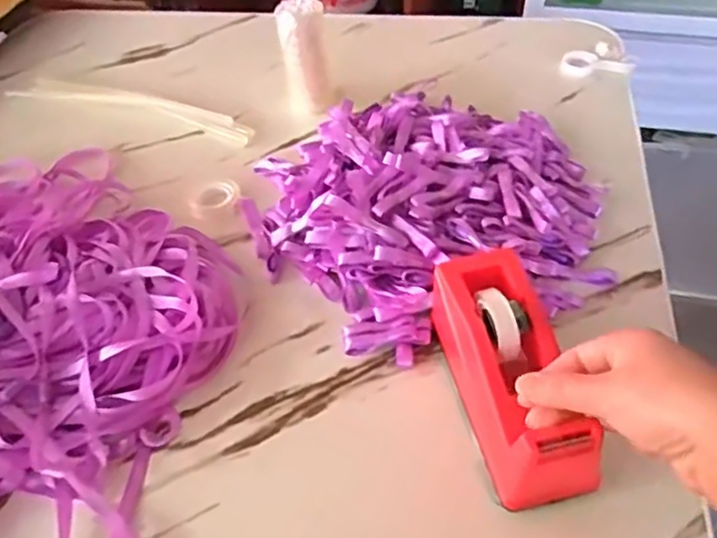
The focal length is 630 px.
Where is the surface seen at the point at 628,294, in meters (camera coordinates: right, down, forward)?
(0.207, 0.019, 0.485)

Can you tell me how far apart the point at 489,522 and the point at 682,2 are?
1.671 m

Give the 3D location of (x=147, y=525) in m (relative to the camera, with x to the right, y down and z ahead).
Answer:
(-0.130, 0.158, 0.390)

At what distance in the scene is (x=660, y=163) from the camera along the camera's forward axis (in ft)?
2.714

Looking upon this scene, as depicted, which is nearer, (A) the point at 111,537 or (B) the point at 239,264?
(A) the point at 111,537

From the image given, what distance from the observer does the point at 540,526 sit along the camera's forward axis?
379 millimetres

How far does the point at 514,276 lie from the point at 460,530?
0.527ft

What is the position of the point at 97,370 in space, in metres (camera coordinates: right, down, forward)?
(-0.176, 0.068, 0.422)

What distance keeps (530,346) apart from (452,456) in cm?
9.0

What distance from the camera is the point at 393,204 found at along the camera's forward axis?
498 mm

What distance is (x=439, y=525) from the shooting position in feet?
1.267

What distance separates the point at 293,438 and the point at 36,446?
16.2 centimetres

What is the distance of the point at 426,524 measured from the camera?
1.270 ft

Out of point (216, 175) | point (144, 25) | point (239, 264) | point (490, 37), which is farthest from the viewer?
point (144, 25)

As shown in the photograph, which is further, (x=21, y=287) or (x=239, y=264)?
(x=239, y=264)

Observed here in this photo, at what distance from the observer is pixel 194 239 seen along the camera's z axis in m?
0.541

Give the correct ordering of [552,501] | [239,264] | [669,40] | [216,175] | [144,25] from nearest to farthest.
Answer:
[552,501], [239,264], [216,175], [144,25], [669,40]

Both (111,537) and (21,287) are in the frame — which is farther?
(21,287)

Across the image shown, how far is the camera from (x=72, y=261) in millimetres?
492

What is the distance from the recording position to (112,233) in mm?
520

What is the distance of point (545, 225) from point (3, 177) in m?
0.512

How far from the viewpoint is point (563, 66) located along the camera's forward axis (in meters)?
0.690

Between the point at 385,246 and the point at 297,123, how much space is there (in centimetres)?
24.4
